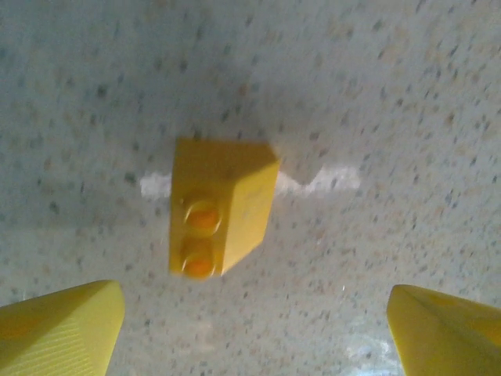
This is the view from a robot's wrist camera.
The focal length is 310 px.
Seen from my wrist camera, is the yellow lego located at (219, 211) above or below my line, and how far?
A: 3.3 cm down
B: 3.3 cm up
B: 3.3 cm up
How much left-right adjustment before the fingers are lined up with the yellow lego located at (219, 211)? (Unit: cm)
0.9 cm left
